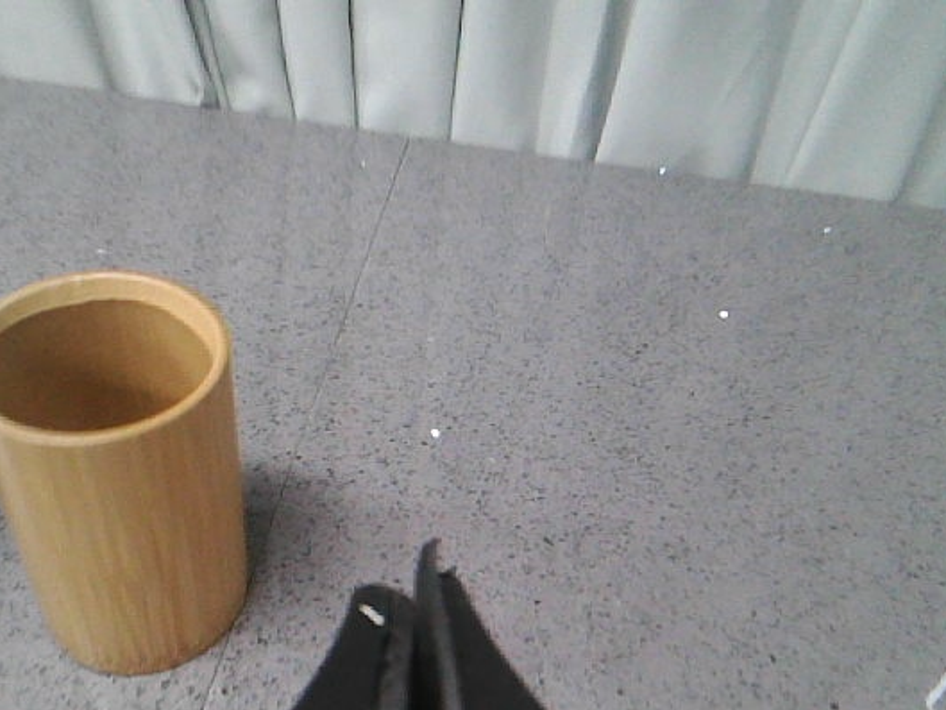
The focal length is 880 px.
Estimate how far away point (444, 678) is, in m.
0.087
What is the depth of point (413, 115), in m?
0.654
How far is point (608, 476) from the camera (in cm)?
42.7
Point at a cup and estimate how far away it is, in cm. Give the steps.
Location: (95, 374)
Edges: (59, 277), (205, 650)
Apparent size = √((205 - 59)² + (650 - 277)²) = 401 px
Actual size ≈ 14.9 cm
Distance = focal length × actual size / apparent size = 880 × 14.9 / 401 = 32.7 cm
